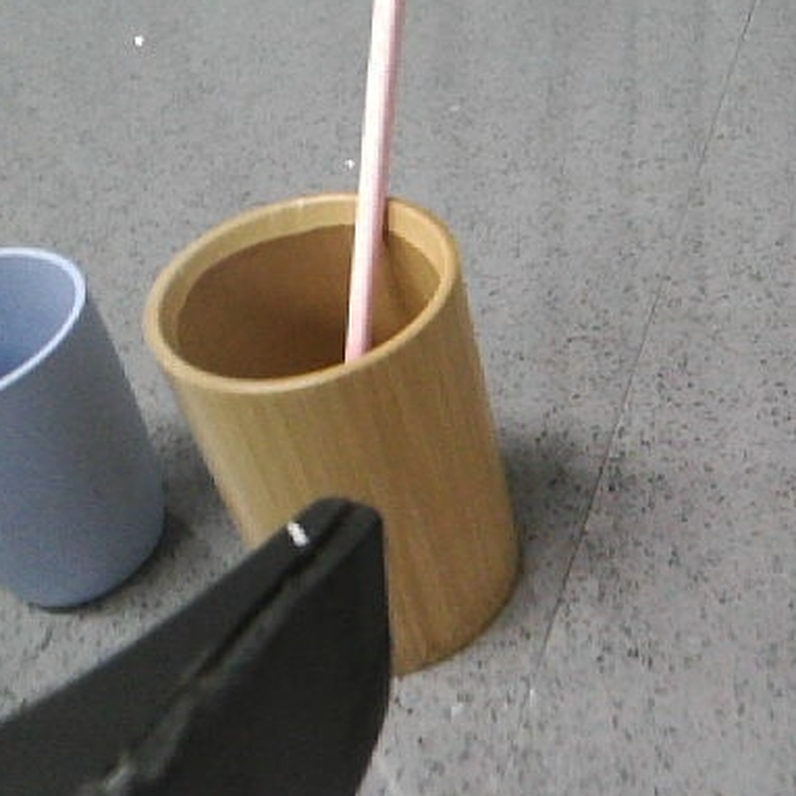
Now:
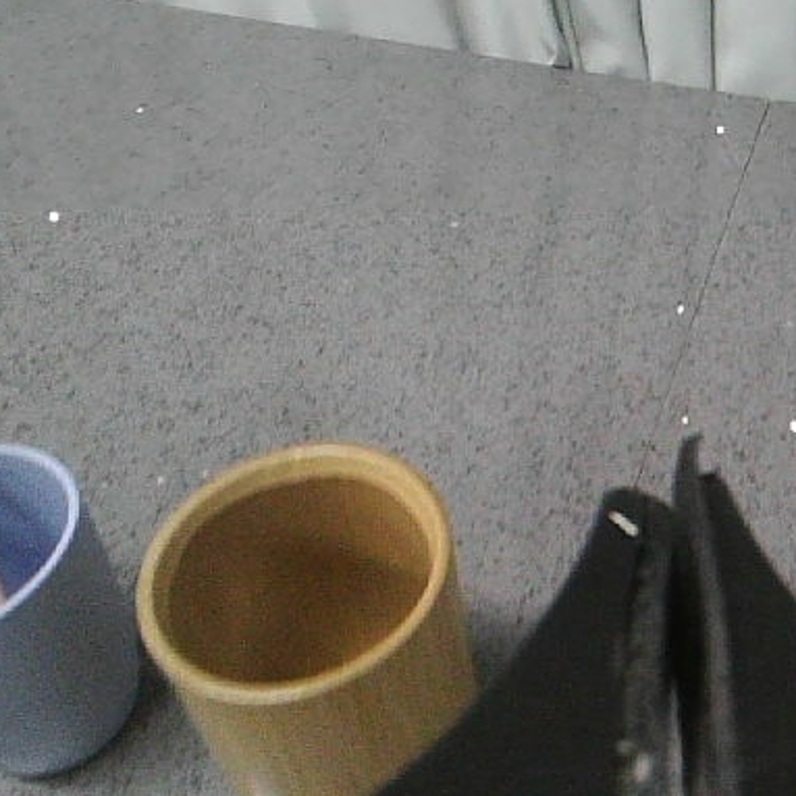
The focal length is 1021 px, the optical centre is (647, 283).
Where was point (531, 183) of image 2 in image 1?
[528, 69]
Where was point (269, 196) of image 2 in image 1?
[269, 101]
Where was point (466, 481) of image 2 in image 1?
[482, 320]
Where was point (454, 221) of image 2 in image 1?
[454, 105]
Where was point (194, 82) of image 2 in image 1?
[189, 13]
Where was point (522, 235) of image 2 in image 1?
[523, 113]
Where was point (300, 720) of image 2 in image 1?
[315, 419]
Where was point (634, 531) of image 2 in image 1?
on the gripper
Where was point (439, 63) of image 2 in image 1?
out of view
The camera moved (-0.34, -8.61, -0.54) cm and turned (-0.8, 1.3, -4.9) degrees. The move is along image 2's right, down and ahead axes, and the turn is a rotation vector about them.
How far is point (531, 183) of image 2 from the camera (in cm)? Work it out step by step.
In image 1: (528, 69)
Lens distortion: small
Corrected for the turn = (528, 69) rotated by (0.8, -1.3, 4.9) degrees = (524, 43)
Shift in y = 43 - 183 = -140 px
Pixels from centre = 43 - 283 = -240 px
Depth = (focal length · move down - pixels from centre · move ahead) / shift = (1021 · (-8.61) - (-240) · (-0.54)) / (-140) = (-8790.81 - 129.6) / (-140) = -8920.41 / (-140) = 63.7 cm
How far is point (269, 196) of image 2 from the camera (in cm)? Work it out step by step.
In image 1: (269, 101)
Lens distortion: small
Corrected for the turn = (269, 101) rotated by (0.8, -1.3, 4.9) degrees = (259, 52)
Shift in y = 52 - 196 = -144 px
Pixels from centre = 52 - 283 = -231 px
Depth = (focal length · move down - pixels from centre · move ahead) / shift = (1021 · (-8.61) - (-231) · (-0.54)) / (-144) = (-8790.81 - 124.74) / (-144) = -8915.55 / (-144) = 61.9 cm
